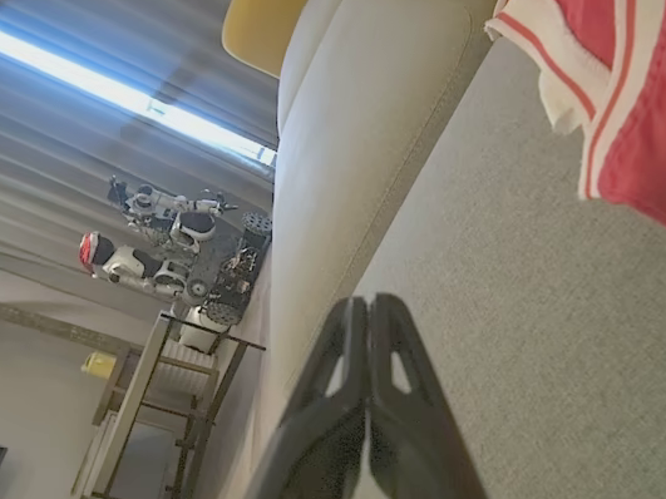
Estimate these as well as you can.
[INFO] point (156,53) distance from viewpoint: 376.9 cm.
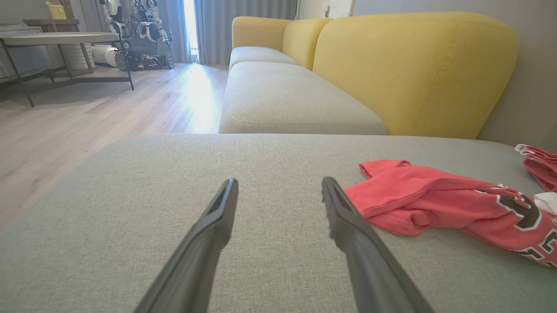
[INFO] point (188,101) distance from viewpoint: 177.2 cm.
